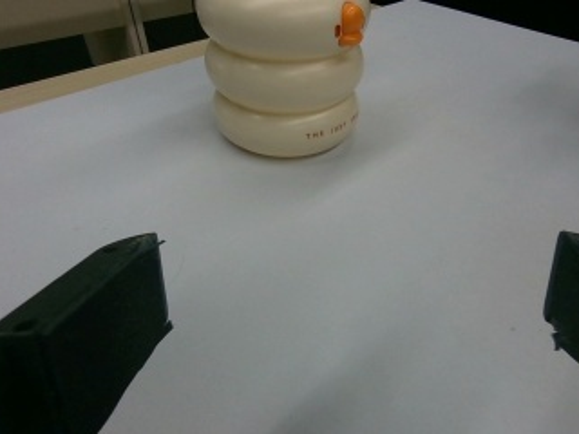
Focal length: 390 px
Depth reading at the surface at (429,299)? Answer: The camera is 18.5 cm from the surface at (429,299).
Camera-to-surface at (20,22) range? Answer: The depth is 136.9 cm.
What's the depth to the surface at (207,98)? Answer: It's 33.5 cm away.
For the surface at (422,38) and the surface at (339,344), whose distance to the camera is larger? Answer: The surface at (422,38) lies farther out.
